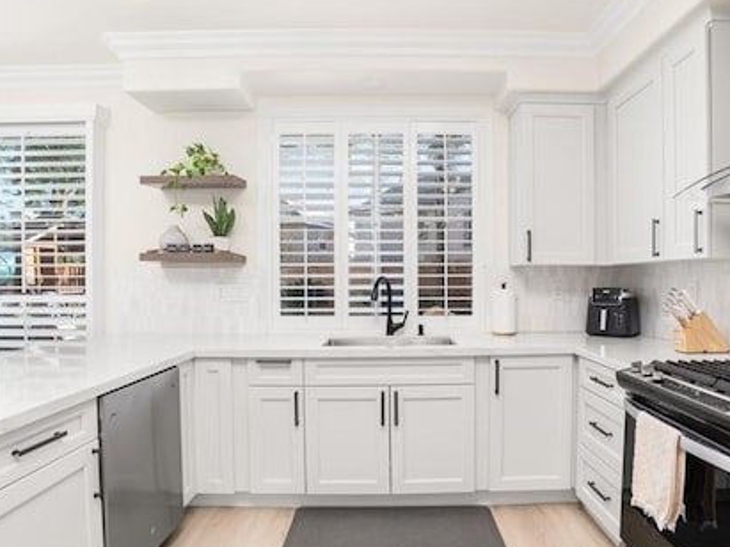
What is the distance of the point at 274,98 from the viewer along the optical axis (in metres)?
3.36

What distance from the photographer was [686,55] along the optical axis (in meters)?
2.11

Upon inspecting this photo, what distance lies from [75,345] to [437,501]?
2.23 metres

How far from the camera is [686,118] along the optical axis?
211 centimetres

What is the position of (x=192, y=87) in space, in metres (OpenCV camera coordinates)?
(-1.01, -1.10, 2.97)

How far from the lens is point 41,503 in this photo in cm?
156

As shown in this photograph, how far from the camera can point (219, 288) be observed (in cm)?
339

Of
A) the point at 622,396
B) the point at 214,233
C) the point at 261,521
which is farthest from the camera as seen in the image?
the point at 214,233

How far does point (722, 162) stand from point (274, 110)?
2605 mm

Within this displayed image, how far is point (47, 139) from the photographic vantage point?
11.4ft

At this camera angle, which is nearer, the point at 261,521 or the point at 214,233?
the point at 261,521

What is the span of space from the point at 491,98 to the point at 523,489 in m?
2.45

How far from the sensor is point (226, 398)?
106 inches

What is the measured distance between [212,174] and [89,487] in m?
1.97

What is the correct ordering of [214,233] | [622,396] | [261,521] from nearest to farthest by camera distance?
[622,396], [261,521], [214,233]

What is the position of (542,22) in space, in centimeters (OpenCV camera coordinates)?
(100, -141, 272)

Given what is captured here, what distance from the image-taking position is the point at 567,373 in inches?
102

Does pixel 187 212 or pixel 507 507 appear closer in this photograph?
pixel 507 507

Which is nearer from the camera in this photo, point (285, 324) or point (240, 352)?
point (240, 352)

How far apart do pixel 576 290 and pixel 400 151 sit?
1.52m

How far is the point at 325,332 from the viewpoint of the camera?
3.31m

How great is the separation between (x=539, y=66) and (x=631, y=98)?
58cm

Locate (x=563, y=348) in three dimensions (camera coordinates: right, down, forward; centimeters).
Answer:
(107, 41, 257)
